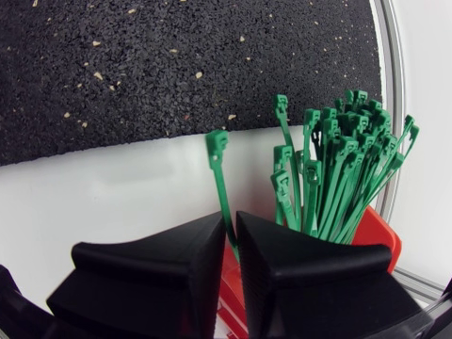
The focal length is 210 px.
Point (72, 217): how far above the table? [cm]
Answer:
0.0
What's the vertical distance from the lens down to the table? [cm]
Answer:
14.0
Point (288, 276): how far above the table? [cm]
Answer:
12.1
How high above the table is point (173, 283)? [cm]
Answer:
11.0
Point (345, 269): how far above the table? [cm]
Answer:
12.7
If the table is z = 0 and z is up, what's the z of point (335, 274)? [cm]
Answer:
12.6
